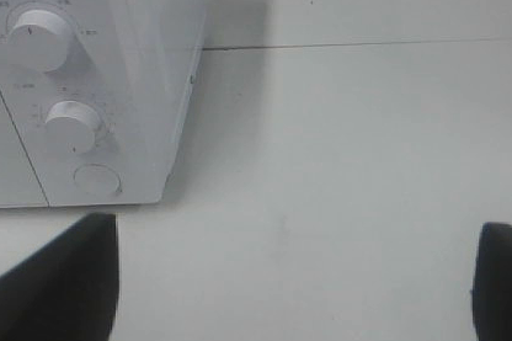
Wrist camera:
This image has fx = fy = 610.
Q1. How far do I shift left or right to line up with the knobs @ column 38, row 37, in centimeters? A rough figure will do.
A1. Should be 16cm to the left.

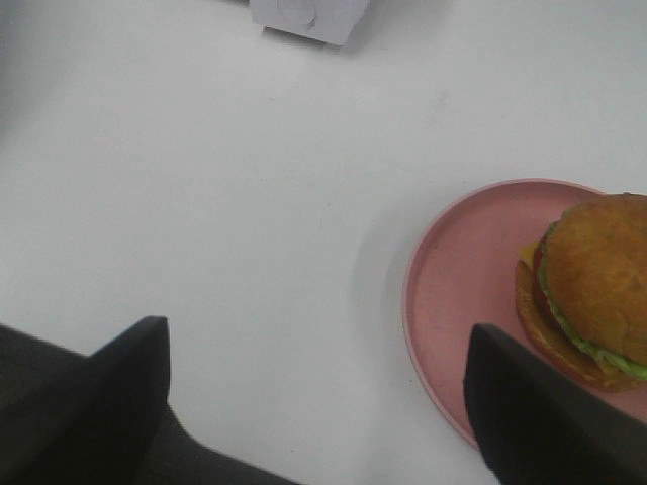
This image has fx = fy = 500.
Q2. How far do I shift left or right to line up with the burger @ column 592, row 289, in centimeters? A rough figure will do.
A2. Should be 15cm to the right.

